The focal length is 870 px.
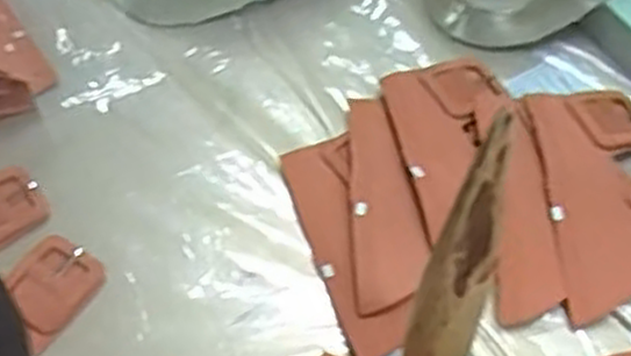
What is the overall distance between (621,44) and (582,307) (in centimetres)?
19.3

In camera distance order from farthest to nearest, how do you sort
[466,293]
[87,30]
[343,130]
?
[87,30] > [343,130] > [466,293]

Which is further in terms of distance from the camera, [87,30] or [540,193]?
[87,30]

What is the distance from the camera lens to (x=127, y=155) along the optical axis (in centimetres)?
55.8

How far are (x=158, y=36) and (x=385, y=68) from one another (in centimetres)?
16.0

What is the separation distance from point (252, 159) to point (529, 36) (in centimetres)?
21.0

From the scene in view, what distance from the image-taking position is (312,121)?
1.879ft

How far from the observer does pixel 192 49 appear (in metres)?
0.607

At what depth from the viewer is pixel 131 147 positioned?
0.563 metres

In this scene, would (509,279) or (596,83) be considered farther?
(596,83)

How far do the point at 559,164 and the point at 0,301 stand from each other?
1.063ft

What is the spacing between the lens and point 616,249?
504mm

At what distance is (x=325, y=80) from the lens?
1.943ft

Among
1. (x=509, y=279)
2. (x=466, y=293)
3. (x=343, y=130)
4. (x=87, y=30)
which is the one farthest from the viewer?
(x=87, y=30)

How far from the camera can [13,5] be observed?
0.625 meters

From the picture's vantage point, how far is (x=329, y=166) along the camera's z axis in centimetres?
53.8

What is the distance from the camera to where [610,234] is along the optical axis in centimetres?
50.7

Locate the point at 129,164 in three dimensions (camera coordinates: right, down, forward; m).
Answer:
(-0.118, -0.008, 0.553)

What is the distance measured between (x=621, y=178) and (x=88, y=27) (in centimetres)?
36.8

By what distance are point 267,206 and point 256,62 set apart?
119mm

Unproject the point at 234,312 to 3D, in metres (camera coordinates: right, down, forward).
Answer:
(-0.047, 0.077, 0.498)

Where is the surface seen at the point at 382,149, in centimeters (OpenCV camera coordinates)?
(4.1, -1.8, 53.9)

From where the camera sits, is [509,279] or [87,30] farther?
[87,30]
